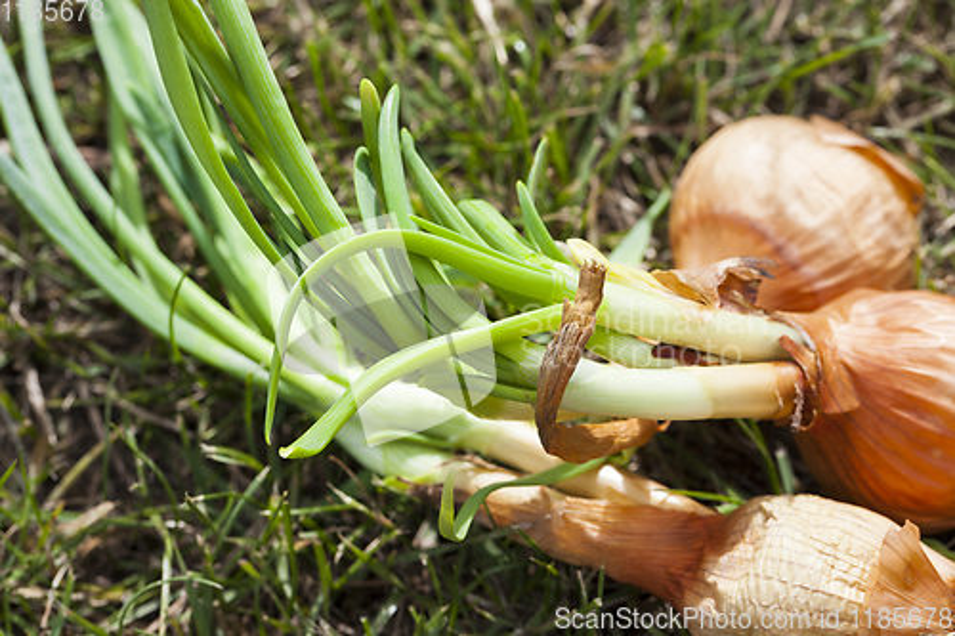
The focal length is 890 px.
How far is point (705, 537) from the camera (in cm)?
22.4
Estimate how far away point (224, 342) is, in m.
0.255
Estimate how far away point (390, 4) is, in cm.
32.9
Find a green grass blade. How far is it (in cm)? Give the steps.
Pixel: (640, 233)
Edge pixels: (621, 264), (669, 190)
Size in the image = √((669 - 621)² + (264 - 190)²) = 88 px
Actual size ≈ 2.7 cm
Depth = focal length · actual size / size in the image = 890 · 2.7 / 88 = 27.3 cm
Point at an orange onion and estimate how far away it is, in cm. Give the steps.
Pixel: (799, 209)
Edge pixels: (677, 188), (917, 230)
Size in the image = √((917 - 677)² + (230 - 188)²) = 244 px
Actual size ≈ 6.9 cm
Depth = focal length · actual size / size in the image = 890 · 6.9 / 244 = 25.2 cm
